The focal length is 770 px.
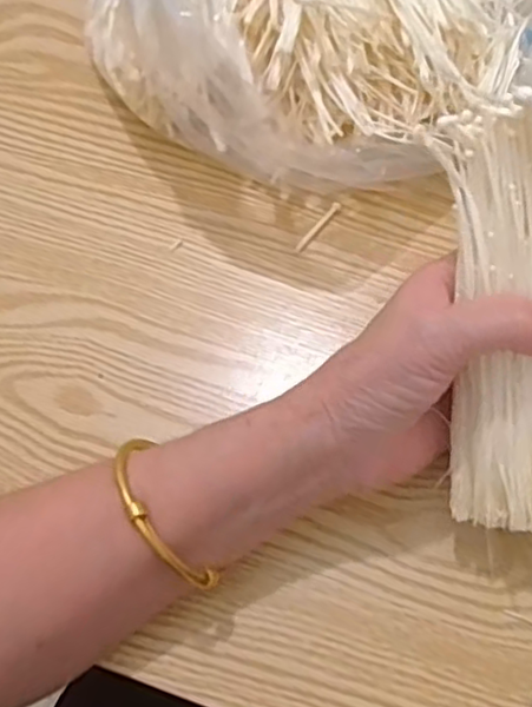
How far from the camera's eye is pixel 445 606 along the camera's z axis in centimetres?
31.5

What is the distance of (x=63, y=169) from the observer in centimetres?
42.6

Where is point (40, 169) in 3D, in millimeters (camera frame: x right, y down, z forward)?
(-116, -99, 425)

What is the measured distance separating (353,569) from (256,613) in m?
0.04

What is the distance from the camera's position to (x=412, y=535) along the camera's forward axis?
0.33 m

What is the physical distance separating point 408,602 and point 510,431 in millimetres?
86

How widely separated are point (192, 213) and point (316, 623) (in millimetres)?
213

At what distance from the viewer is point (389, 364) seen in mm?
270

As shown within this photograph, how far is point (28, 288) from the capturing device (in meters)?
0.41

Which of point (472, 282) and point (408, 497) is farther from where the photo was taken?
point (408, 497)

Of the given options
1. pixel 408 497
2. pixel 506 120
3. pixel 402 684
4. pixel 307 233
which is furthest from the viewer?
pixel 307 233

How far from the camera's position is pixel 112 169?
1.393 feet

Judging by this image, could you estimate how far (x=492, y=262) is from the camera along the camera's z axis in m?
0.28

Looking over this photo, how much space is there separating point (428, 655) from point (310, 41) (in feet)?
0.92

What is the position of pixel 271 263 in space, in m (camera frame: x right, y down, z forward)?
(0.005, -0.047, 0.396)

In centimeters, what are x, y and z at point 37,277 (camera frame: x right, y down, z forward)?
(-11.1, -4.0, 40.7)

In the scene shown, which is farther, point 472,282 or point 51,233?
point 51,233

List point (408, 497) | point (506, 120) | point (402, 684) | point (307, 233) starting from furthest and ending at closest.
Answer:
point (307, 233), point (408, 497), point (402, 684), point (506, 120)

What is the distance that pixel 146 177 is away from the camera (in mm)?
421

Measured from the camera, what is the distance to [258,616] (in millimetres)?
317

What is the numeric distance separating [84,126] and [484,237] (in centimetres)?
25.4

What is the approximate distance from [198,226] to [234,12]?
10.8 cm
